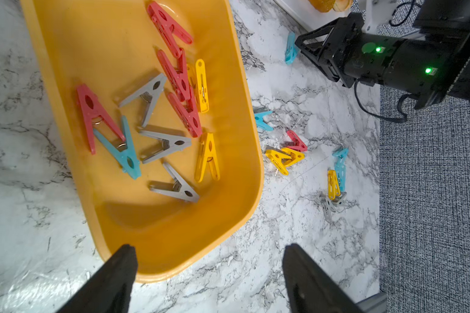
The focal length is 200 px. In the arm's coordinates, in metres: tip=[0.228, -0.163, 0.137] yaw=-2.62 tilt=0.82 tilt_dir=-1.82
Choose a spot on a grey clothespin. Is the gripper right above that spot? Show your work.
Grey clothespin: pixel (152, 90)
Going straight down, the gripper lands at: (127, 203)
Gap right in the image ≈ 0.018 m
Gap up in the image ≈ 0.103 m
Image right, in the arm's axes = (cos(yaw), sin(yaw)) = (cos(-2.62), sin(-2.62)) = (-0.867, -0.498)
Image up, in the arm's axes = (-sin(yaw), cos(yaw)) = (0.498, -0.867)
Move = gap right × image right + gap up × image up = 0.018 × (-0.867, -0.498) + 0.103 × (0.498, -0.867) = (0.036, -0.098) m
Goal = tip + move = (0.228, -0.163) + (0.036, -0.098) = (0.264, -0.261) m
Distance to move = √(0.036² + (-0.098)²) = 0.104 m
Lined up (within 0.02 m)? 0.104 ≥ 0.02, so no
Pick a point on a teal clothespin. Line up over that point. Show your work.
Teal clothespin: pixel (125, 157)
Going straight down, the gripper lands at: (127, 203)
Gap right in the image ≈ -0.006 m
Gap up in the image ≈ 0.040 m
Image right, in the arm's axes = (cos(yaw), sin(yaw)) = (cos(-2.62), sin(-2.62)) = (-0.867, -0.498)
Image up, in the arm's axes = (-sin(yaw), cos(yaw)) = (0.498, -0.867)
Move = gap right × image right + gap up × image up = -0.006 × (-0.867, -0.498) + 0.040 × (0.498, -0.867) = (0.025, -0.032) m
Goal = tip + move = (0.228, -0.163) + (0.025, -0.032) = (0.253, -0.195) m
Distance to move = √(0.025² + (-0.032)²) = 0.041 m
Already lined up (within 0.02 m)? 0.041 ≥ 0.02, so no
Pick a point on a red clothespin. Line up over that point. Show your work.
Red clothespin: pixel (93, 110)
Going straight down, the gripper lands at: (127, 203)
Gap right in the image ≈ -0.033 m
Gap up in the image ≈ 0.077 m
Image right, in the arm's axes = (cos(yaw), sin(yaw)) = (cos(-2.62), sin(-2.62)) = (-0.867, -0.498)
Image up, in the arm's axes = (-sin(yaw), cos(yaw)) = (0.498, -0.867)
Move = gap right × image right + gap up × image up = -0.033 × (-0.867, -0.498) + 0.077 × (0.498, -0.867) = (0.067, -0.050) m
Goal = tip + move = (0.228, -0.163) + (0.067, -0.050) = (0.295, -0.213) m
Distance to move = √(0.067² + (-0.050)²) = 0.084 m
Already lined up (within 0.02 m)? 0.084 ≥ 0.02, so no
